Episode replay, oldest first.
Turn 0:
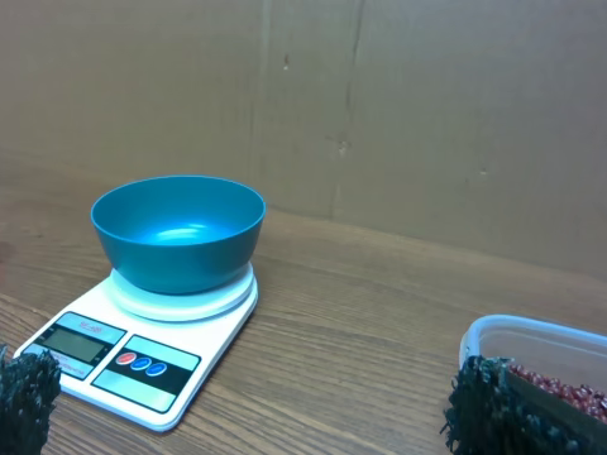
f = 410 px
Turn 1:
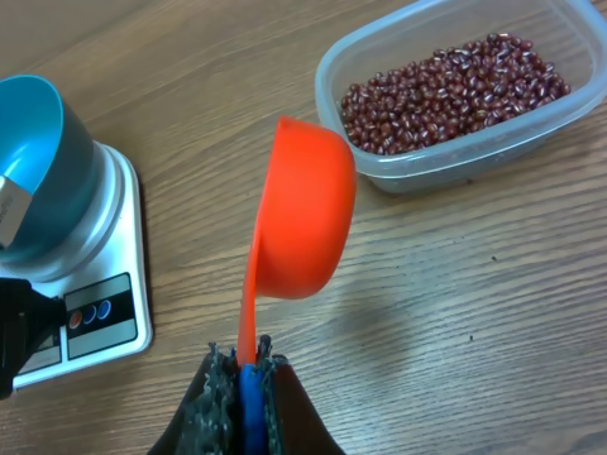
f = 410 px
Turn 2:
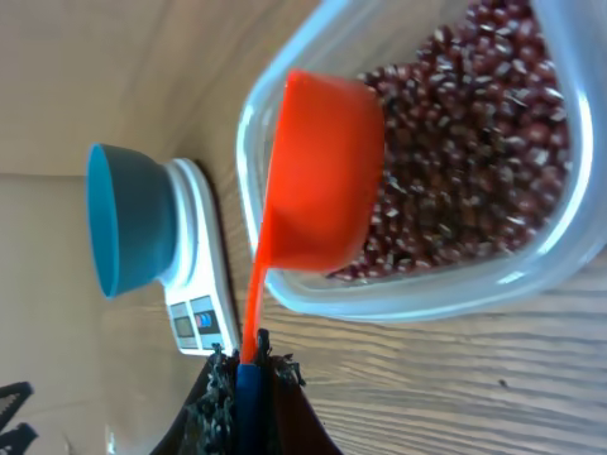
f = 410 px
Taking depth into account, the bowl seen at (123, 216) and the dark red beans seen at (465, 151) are 29.9 centimetres apart.
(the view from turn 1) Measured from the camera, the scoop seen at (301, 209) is 11.6 centimetres away.
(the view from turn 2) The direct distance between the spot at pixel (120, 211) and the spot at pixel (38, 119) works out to 55.4 centimetres.
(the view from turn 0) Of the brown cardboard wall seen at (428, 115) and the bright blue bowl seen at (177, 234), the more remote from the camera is the brown cardboard wall.
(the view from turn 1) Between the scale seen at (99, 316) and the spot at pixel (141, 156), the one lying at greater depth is the spot at pixel (141, 156).
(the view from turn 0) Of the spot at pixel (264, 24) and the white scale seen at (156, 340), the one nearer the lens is the white scale seen at (156, 340).
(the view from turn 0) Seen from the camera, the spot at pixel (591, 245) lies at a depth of 56.4 centimetres.
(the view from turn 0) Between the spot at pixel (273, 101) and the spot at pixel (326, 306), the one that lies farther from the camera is the spot at pixel (273, 101).
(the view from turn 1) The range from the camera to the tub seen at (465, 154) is 23.8 centimetres.
